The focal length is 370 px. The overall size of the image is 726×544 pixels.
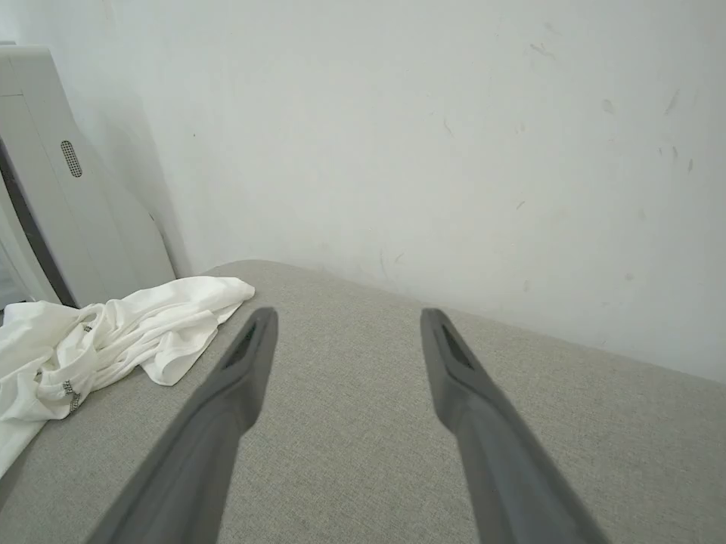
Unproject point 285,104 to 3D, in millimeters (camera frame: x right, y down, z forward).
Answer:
(-146, -314, 692)

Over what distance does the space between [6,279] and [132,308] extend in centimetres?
132.1

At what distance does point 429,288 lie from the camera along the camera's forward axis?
0.68 metres

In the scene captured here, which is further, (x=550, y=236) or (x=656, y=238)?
(x=550, y=236)

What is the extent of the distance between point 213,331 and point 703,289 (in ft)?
1.96

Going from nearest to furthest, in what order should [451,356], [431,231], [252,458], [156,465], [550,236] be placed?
[156,465], [451,356], [252,458], [550,236], [431,231]

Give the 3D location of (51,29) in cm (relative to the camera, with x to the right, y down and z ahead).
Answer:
(-96.2, -75.0, 107.0)

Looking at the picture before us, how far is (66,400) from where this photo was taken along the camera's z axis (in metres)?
0.37

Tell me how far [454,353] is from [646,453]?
1.033 feet

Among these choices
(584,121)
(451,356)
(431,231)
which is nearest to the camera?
(451,356)

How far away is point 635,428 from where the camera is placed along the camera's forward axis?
1.054 ft

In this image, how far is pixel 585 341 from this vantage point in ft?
1.83

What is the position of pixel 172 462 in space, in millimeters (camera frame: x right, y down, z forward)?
(-34, 33, 64)

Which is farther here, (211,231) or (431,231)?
(211,231)

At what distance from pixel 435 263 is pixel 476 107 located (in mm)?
254

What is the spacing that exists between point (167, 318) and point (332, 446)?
10.60 inches

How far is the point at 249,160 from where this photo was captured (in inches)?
32.05

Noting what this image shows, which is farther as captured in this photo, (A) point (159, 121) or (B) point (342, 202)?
(A) point (159, 121)

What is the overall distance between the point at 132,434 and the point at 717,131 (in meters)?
0.66

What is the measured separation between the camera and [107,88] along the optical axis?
40.20 inches

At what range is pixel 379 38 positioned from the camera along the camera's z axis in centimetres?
54.6

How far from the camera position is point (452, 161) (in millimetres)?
559

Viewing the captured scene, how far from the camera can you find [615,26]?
0.39 m
